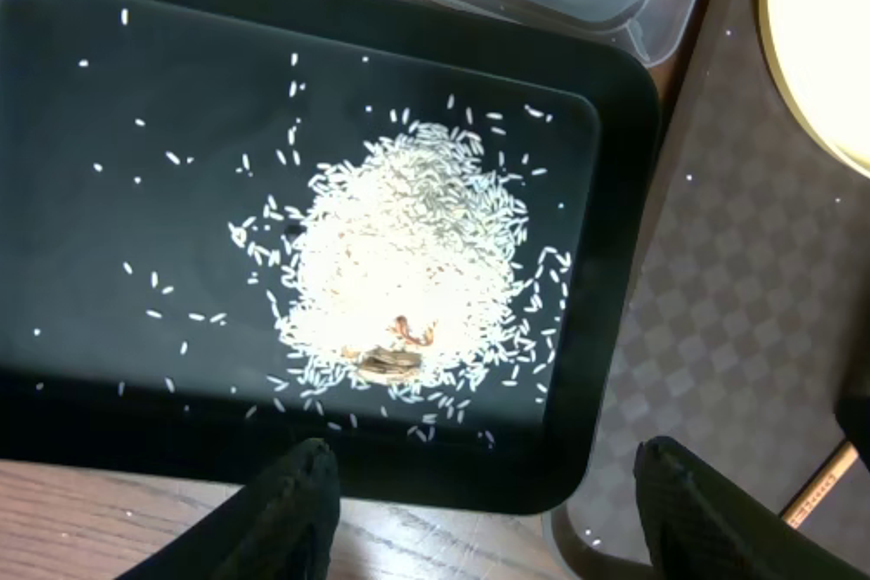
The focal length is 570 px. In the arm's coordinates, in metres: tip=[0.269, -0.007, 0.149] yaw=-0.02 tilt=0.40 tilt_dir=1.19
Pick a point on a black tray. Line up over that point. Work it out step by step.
Black tray: pixel (188, 70)
Going straight down, the gripper lands at: (429, 315)
Offset right in the image ≈ -0.097 m
Offset up in the image ≈ 0.101 m
Image right, in the arm's axes = (cos(yaw), sin(yaw)) = (cos(-0.02), sin(-0.02)) = (1.000, -0.020)
Image up, in the arm's axes = (-sin(yaw), cos(yaw)) = (0.020, 1.000)
Move = offset right × image right + offset up × image up = -0.097 × (1.000, -0.020) + 0.101 × (0.020, 1.000) = (-0.095, 0.103) m
Target = tip + move = (0.269, -0.007) + (-0.095, 0.103) = (0.174, 0.096) m
Distance to move = √((-0.095)² + 0.103²) = 0.140 m
Lined up to begin with (within 0.02 m)? 0.140 ≥ 0.02, so no
